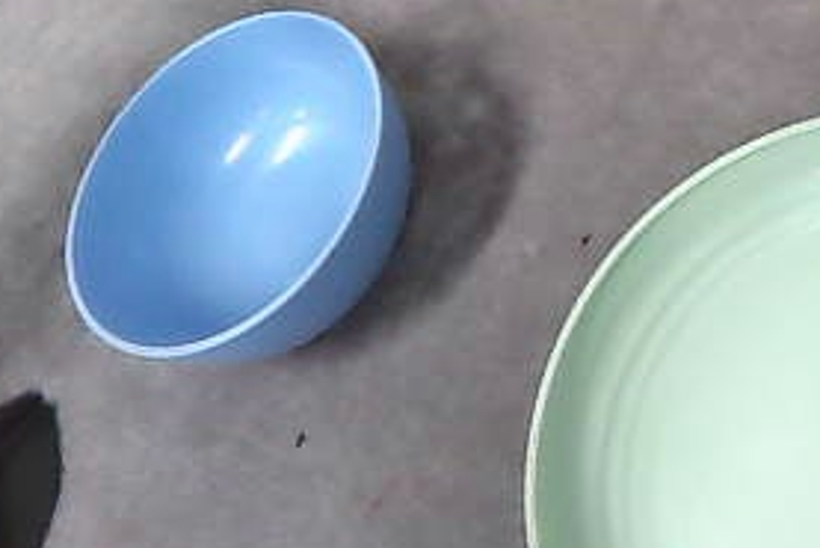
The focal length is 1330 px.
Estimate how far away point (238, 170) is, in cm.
52.9
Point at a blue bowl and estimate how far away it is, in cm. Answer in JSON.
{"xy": [238, 211], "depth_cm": 52.4}
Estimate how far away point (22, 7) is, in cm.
68.4
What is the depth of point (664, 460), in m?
0.39
